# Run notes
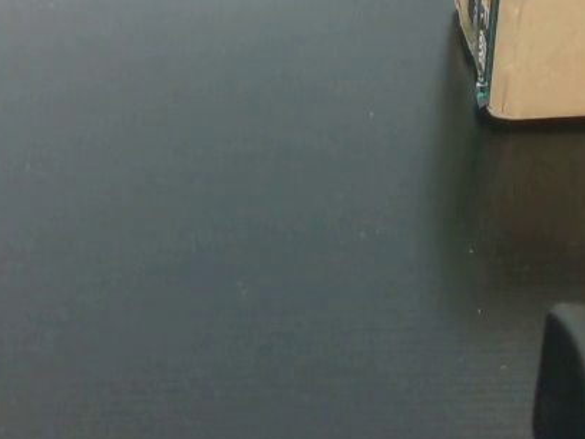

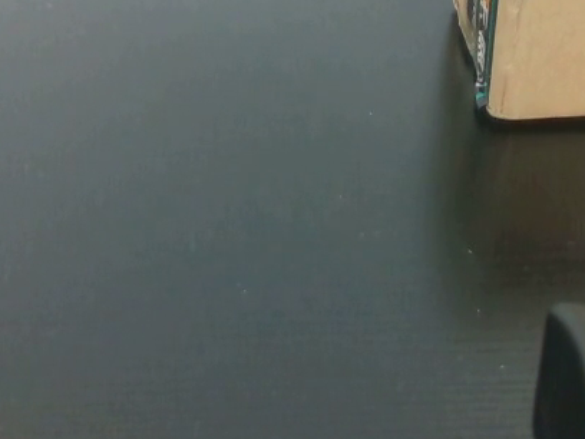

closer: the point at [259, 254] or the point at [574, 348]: The point at [574, 348]
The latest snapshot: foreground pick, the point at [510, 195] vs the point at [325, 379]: The point at [325, 379]
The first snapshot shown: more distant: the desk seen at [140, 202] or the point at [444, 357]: The desk seen at [140, 202]
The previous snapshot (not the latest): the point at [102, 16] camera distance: 42.5 cm
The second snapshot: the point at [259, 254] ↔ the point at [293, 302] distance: 2.5 cm
